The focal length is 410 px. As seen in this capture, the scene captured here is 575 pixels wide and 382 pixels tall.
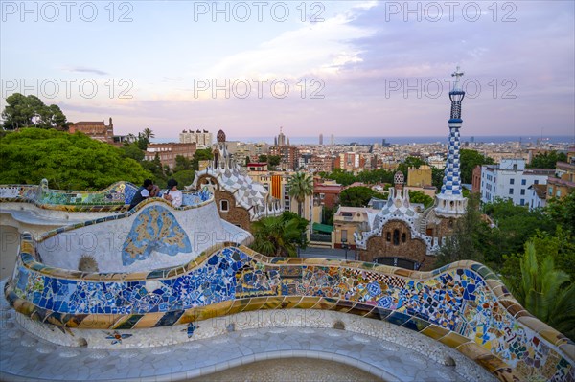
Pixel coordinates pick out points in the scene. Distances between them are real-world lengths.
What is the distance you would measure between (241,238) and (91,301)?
7.70 metres

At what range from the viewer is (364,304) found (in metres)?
4.55

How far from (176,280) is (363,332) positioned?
7.00ft

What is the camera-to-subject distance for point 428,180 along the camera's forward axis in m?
55.8

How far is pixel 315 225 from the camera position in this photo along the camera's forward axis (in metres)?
38.4

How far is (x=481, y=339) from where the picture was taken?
3.85 meters

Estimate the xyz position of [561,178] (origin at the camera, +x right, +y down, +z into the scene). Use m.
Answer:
(26.85, -1.22, 39.81)

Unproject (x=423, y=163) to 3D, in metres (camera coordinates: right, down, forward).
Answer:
(24.13, -4.94, 72.19)

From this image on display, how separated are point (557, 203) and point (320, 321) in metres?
16.5

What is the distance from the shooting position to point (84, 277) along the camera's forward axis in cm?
422

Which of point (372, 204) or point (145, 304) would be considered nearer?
point (145, 304)

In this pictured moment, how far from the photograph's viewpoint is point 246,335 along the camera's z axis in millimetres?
4449

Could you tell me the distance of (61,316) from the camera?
4086 millimetres

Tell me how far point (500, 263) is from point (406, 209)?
15.1 feet

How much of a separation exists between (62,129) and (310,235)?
30.6 metres

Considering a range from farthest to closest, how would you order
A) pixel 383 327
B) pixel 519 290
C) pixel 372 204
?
pixel 372 204 → pixel 519 290 → pixel 383 327

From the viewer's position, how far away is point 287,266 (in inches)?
189

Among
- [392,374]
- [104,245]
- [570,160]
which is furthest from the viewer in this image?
[570,160]

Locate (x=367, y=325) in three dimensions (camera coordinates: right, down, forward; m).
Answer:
(0.89, 1.50, 4.52)

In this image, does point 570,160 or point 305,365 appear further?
point 570,160

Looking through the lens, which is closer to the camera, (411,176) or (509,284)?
(509,284)

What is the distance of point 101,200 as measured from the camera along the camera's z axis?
34.4 ft

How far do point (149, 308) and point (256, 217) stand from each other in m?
18.1
